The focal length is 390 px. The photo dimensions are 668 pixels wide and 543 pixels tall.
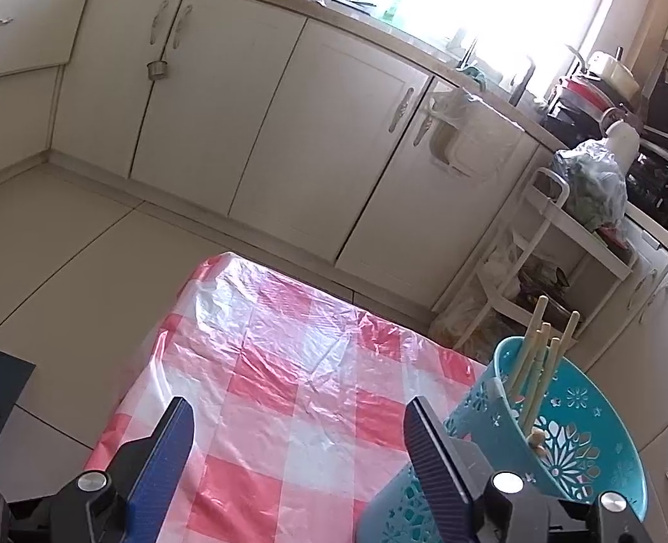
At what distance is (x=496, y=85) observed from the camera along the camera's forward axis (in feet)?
4.774

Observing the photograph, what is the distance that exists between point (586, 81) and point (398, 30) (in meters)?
0.769

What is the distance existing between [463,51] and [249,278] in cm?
154.1

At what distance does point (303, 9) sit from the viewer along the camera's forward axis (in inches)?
35.26

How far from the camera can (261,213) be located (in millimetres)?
1213

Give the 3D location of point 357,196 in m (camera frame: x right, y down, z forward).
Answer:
(0.073, -0.223, 1.154)

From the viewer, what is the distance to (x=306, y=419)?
0.292m

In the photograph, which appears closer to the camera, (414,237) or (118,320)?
(118,320)

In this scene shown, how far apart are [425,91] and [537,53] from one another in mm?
905

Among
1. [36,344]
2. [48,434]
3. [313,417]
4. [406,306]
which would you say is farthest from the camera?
[406,306]

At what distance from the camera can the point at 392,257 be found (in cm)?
124.1

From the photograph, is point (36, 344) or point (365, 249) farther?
point (365, 249)

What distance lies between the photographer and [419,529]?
172 millimetres

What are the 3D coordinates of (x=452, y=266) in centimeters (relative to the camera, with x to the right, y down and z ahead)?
(38.1, -2.1, 122.8)

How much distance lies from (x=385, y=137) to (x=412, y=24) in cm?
75.7

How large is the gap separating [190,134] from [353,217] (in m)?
0.561

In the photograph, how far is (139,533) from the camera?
0.060 metres

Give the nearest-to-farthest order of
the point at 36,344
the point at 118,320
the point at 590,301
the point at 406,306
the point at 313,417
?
the point at 313,417, the point at 36,344, the point at 118,320, the point at 590,301, the point at 406,306

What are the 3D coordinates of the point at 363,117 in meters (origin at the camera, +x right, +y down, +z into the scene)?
(0.087, -0.430, 1.039)

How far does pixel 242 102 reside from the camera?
103.6 cm

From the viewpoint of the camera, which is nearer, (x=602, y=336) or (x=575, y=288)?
(x=602, y=336)

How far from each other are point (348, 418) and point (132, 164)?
1172 millimetres

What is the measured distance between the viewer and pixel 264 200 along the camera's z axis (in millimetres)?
1190
